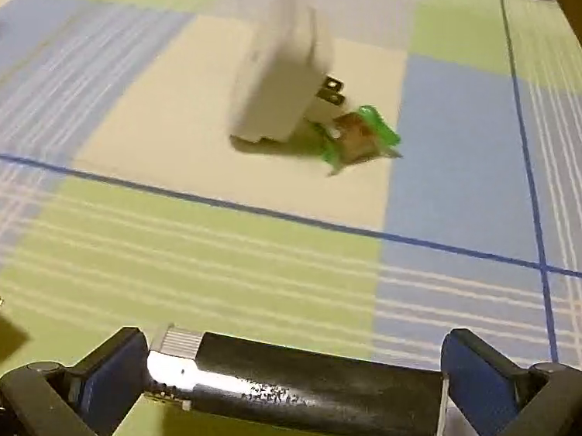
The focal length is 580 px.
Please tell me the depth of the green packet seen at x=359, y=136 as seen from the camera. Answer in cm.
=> around 28.3 cm
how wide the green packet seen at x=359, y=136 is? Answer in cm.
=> around 2.5 cm
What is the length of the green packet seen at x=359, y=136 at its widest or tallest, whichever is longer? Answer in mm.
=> around 36 mm
